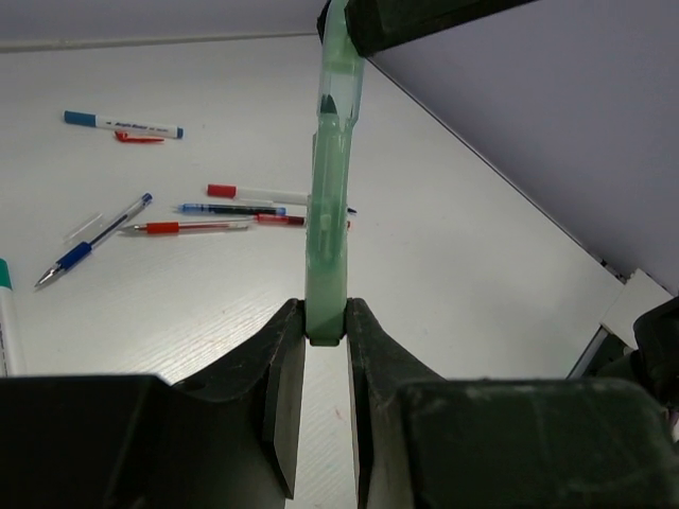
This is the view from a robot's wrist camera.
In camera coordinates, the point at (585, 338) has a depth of 0.52 m.
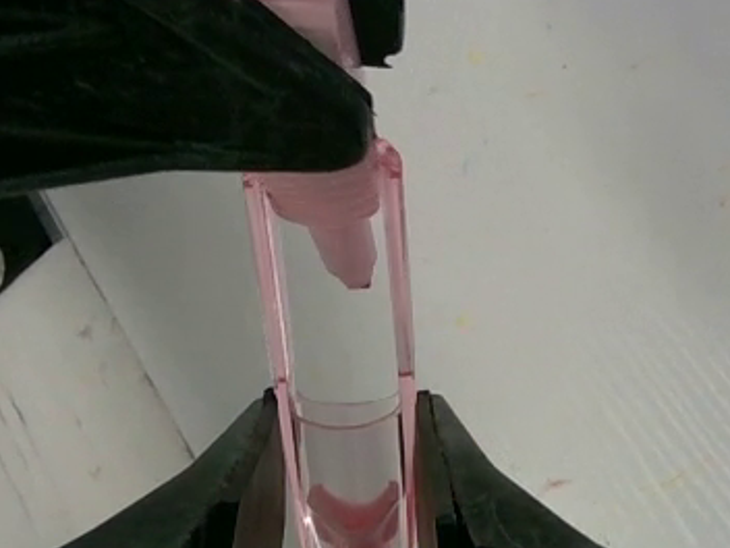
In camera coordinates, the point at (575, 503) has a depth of 0.32 m.
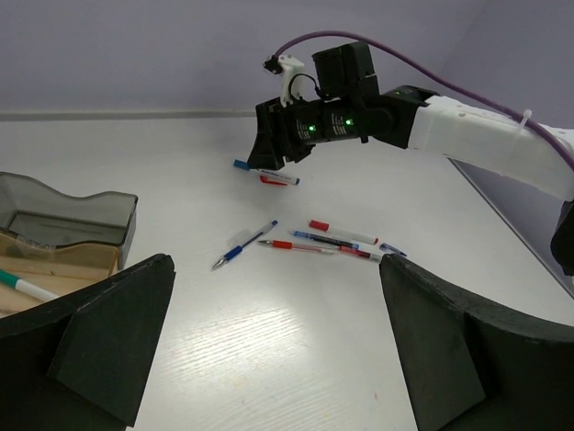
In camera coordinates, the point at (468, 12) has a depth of 0.81 m.
